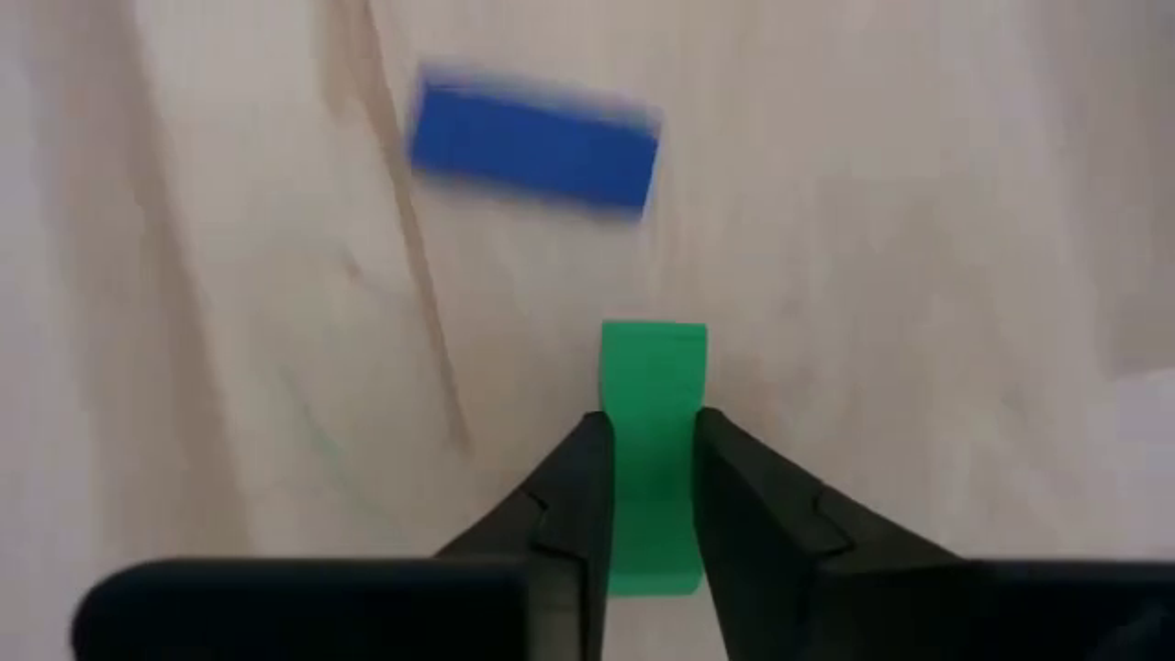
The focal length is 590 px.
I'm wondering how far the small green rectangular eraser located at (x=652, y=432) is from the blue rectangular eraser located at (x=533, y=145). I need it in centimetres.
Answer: 6.2 centimetres
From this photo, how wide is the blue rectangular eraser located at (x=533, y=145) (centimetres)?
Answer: 2.3 centimetres
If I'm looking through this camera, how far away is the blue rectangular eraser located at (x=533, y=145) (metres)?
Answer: 0.120 metres
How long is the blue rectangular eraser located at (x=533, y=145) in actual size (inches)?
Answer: 2.0 inches
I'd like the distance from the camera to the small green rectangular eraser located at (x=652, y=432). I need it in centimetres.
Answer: 10.1 centimetres
